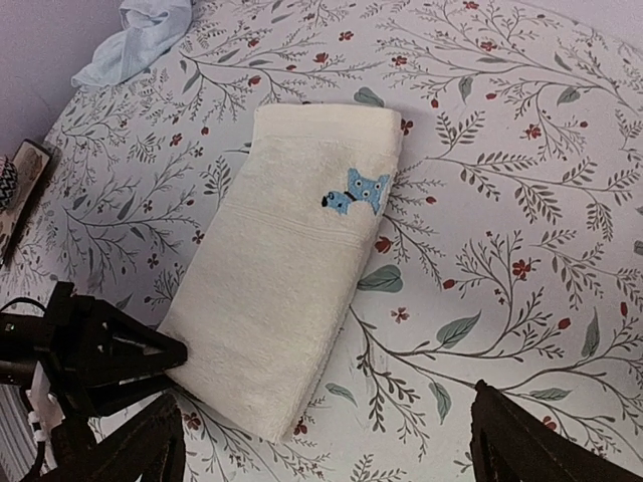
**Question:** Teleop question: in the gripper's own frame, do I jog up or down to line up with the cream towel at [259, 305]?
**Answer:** down

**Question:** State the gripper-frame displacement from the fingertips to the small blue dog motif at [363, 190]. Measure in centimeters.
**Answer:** right: 2.7, up: 1.7, forward: 16.6

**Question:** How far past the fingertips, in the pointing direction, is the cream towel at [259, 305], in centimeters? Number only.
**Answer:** 12.7

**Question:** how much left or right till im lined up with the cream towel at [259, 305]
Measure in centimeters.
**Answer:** left: 4.5

